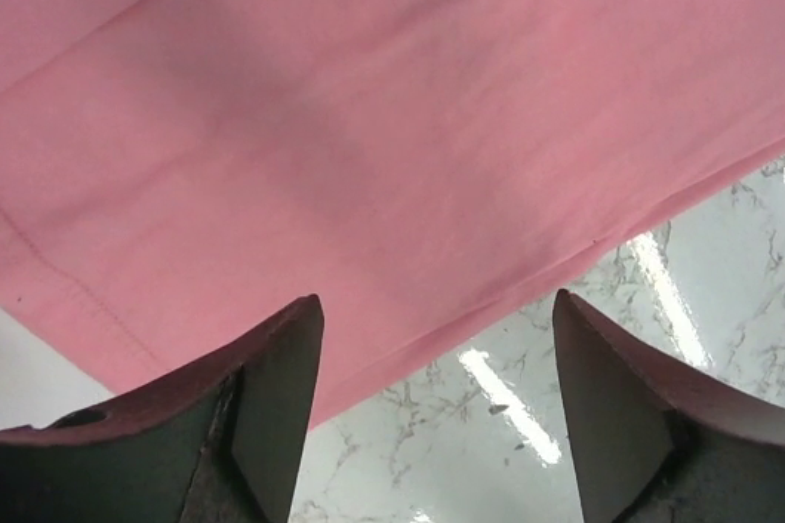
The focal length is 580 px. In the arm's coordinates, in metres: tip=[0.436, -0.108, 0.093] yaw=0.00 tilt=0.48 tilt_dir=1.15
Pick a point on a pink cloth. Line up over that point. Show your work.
Pink cloth: pixel (394, 98)
Going straight down, the gripper lands at: (392, 193)
Error right in the picture ≈ 0.003 m
Error up in the picture ≈ 0.036 m
Picture right, in the arm's axes = (cos(yaw), sin(yaw)) = (cos(0.00), sin(0.00)) = (1.000, 0.000)
Picture up, in the arm's axes = (-sin(yaw), cos(yaw)) = (0.000, 1.000)
Move = error right * picture right + error up * picture up = 0.003 * (1.000, 0.000) + 0.036 * (0.000, 1.000) = (0.003, 0.036) m
New position = tip + move = (0.436, -0.108) + (0.003, 0.036) = (0.439, -0.072) m
Distance to move = sqrt(0.003^2 + 0.036^2) = 0.036 m
Lined up to begin with (within 0.02 m)? 0.036 >= 0.02, so no
